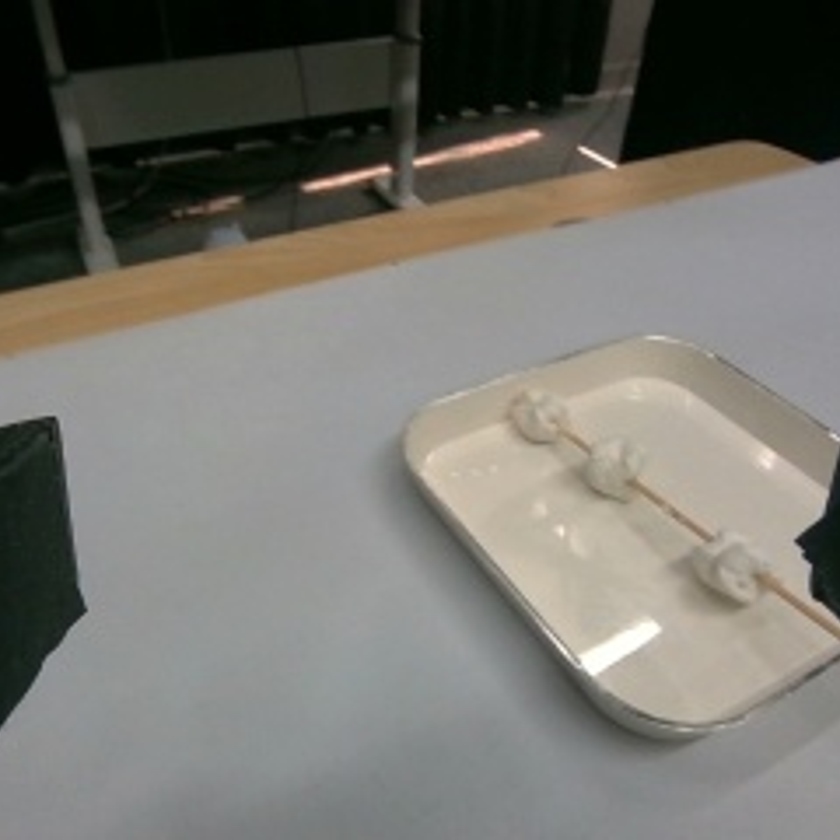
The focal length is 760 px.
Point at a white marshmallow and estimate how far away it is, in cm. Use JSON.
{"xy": [729, 568], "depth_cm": 24.4}
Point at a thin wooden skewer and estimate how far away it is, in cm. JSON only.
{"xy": [575, 439], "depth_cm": 30.3}
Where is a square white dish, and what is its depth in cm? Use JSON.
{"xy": [684, 656], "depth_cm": 23.1}
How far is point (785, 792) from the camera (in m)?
0.201
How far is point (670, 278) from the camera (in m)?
0.410
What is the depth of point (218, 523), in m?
0.273
